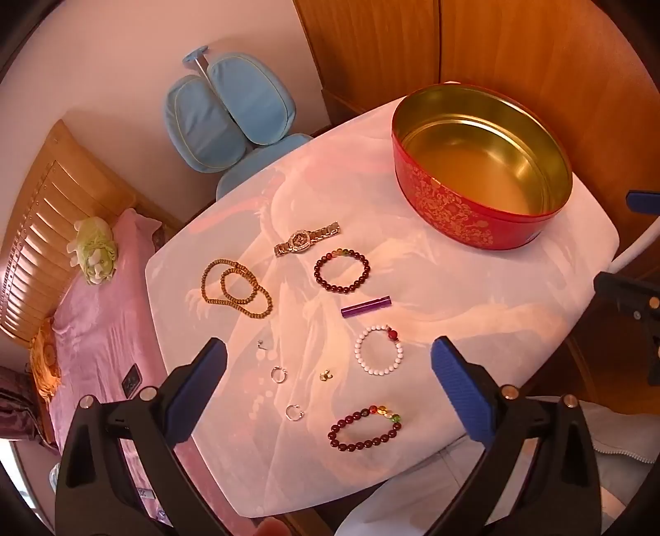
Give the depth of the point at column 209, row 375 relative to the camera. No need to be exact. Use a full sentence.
The point at column 209, row 375 lies at roughly 9 cm from the camera.
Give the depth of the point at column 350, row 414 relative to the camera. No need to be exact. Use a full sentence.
The point at column 350, row 414 lies at roughly 25 cm from the camera.
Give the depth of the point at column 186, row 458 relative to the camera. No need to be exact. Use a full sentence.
The point at column 186, row 458 lies at roughly 49 cm from the camera.
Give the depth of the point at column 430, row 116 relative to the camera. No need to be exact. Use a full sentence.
The point at column 430, row 116 lies at roughly 34 cm from the camera.
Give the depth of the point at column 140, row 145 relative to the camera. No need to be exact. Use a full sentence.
The point at column 140, row 145 lies at roughly 79 cm from the camera.
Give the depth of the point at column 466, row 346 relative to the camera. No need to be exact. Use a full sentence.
The point at column 466, row 346 lies at roughly 25 cm from the camera.
